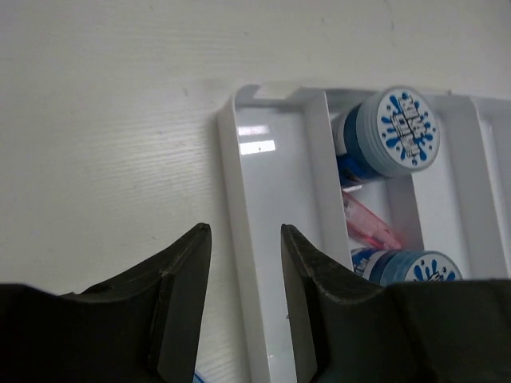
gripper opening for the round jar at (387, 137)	76 mm.
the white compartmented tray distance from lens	333 mm.
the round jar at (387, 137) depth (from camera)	212 mm.
